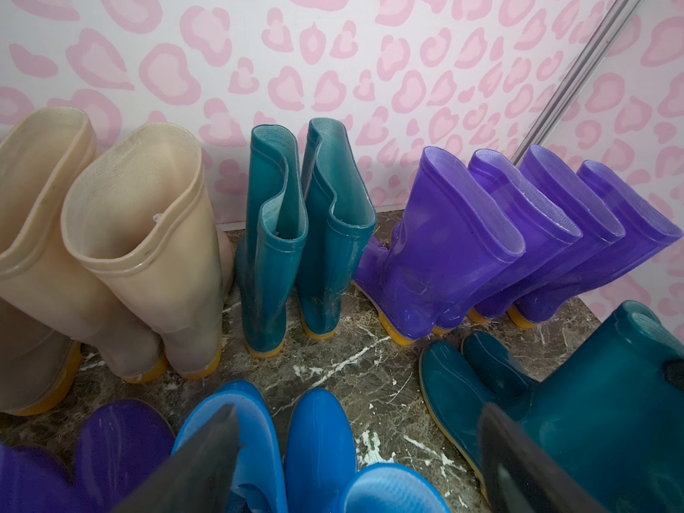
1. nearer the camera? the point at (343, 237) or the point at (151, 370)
Closer: the point at (343, 237)
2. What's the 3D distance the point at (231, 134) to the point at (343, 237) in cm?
approx 34.2 centimetres
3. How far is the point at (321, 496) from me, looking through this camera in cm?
Somewhere near 29.2 centimetres.
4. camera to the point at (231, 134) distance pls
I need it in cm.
It's about 48.5 centimetres away.
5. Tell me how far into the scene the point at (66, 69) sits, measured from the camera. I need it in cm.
Somewhere near 36.5 centimetres.
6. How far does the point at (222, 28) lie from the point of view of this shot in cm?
I'd say 38.4 centimetres.
